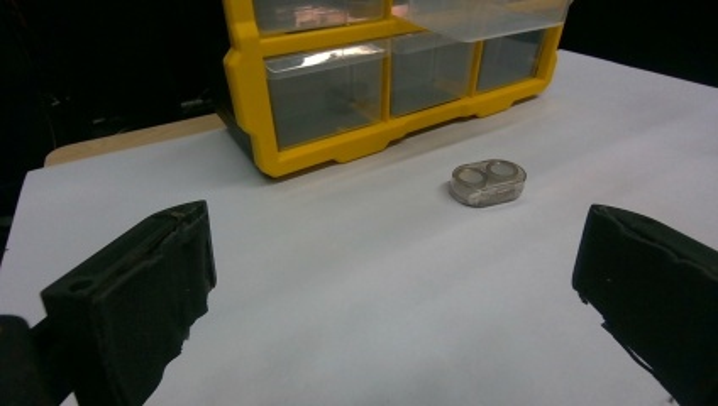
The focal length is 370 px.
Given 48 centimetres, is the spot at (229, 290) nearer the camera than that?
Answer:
yep
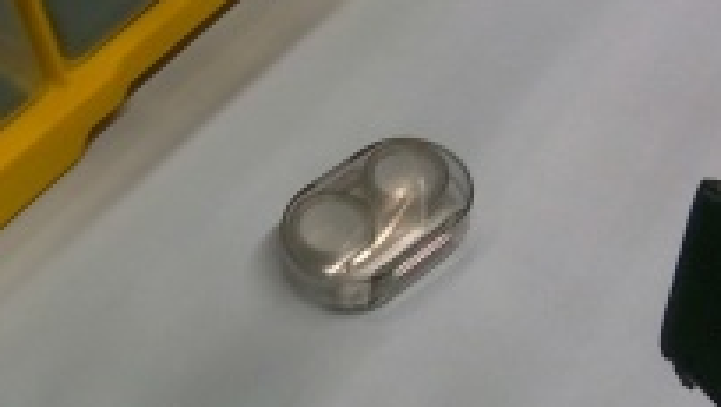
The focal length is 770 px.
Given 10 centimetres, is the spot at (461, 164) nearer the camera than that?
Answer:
nope
